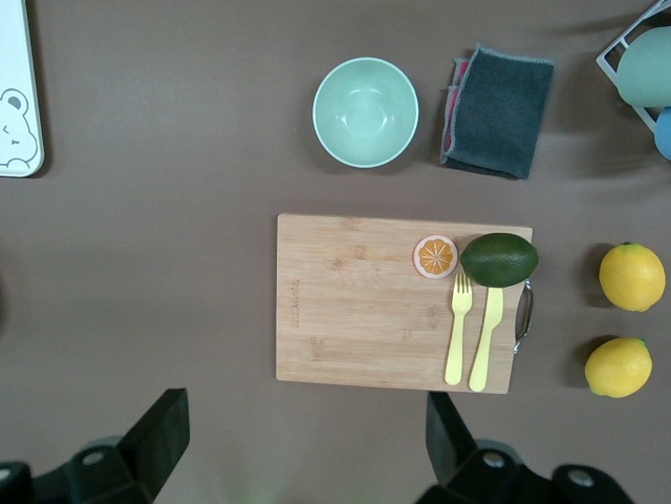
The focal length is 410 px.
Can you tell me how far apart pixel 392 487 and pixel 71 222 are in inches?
23.98

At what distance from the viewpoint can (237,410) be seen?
23.80 inches

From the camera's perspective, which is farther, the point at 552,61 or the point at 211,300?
the point at 211,300

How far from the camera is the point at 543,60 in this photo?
48.4 centimetres

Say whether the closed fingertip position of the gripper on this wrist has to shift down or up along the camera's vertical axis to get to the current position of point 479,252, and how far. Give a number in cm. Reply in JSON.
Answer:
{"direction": "up", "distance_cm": 6.1}

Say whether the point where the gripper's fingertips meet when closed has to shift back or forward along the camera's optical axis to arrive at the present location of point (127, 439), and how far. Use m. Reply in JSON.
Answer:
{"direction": "back", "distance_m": 0.048}

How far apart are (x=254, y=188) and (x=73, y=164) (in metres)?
0.248

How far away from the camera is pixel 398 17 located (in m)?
0.485

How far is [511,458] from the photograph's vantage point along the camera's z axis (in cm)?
10.6

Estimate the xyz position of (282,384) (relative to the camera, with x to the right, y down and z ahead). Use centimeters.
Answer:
(-8.1, 19.1, 59.2)

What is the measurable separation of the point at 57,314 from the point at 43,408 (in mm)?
161

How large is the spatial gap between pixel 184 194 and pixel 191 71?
0.156 metres

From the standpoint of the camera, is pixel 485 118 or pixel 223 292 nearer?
pixel 485 118

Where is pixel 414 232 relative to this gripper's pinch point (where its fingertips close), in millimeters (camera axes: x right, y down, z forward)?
(110, -87, 361)

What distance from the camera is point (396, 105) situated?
479 mm

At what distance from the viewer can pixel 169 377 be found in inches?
23.63

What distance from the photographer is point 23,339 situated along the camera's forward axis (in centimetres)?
60.0

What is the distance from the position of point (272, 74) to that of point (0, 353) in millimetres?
577

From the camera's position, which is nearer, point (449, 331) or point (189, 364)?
point (449, 331)

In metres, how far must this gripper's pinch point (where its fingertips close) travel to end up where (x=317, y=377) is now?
0.430

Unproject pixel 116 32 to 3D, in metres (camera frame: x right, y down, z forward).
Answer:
(-0.278, -0.278, 0.504)

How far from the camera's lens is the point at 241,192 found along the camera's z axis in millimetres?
538

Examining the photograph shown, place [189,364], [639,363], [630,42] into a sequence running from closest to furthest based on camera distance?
[630,42]
[639,363]
[189,364]

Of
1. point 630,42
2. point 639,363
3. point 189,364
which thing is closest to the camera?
point 630,42

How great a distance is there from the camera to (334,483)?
0.621 meters

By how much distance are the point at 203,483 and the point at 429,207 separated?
547 mm

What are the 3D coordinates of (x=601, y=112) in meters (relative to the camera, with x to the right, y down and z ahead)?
(0.324, -0.173, 0.495)
